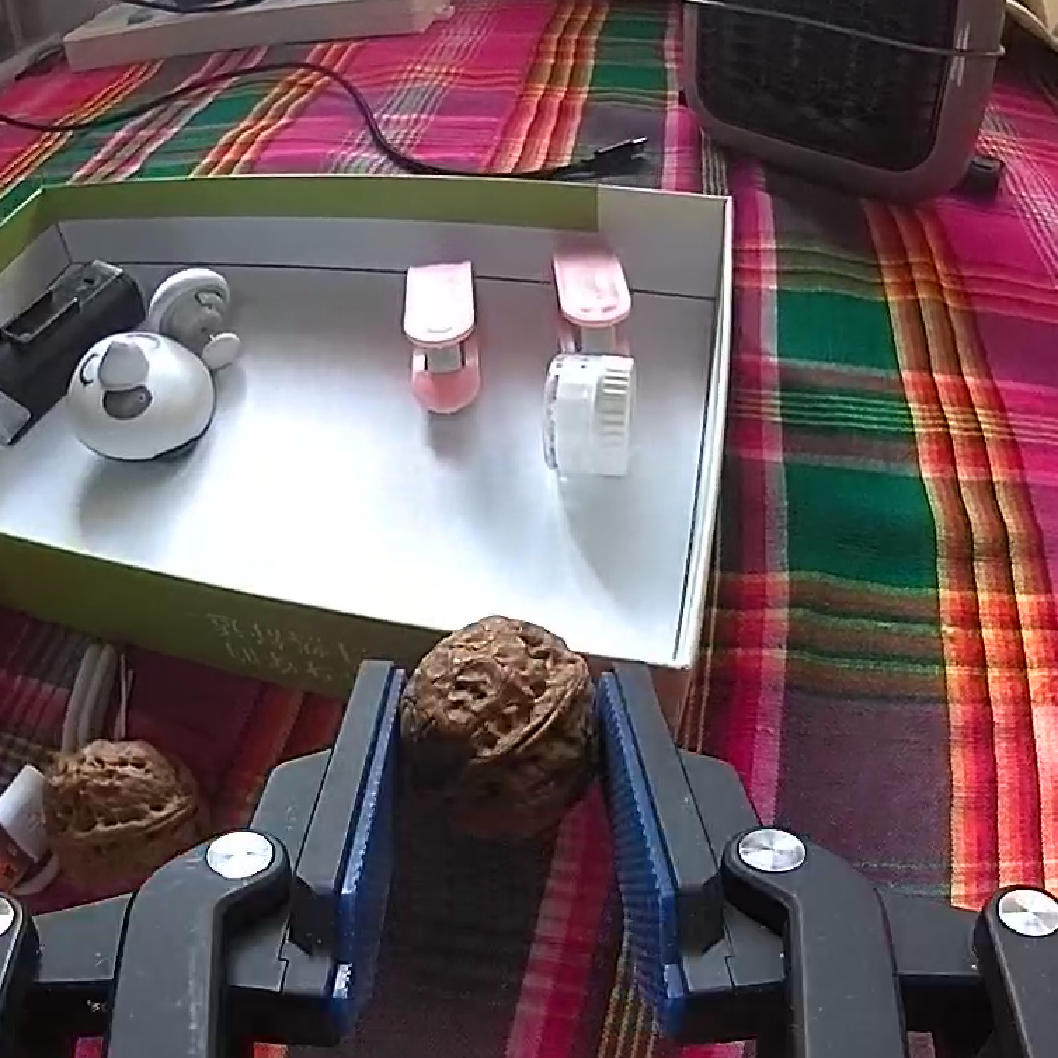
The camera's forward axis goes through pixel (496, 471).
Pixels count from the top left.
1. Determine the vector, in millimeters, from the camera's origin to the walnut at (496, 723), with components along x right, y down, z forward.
(0, 31, 102)
